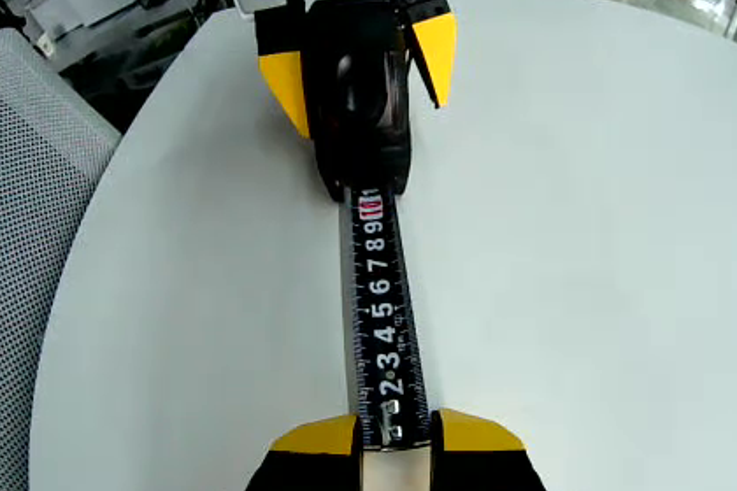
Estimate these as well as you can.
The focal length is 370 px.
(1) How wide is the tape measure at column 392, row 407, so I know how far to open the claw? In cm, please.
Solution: Just about 2.2 cm.
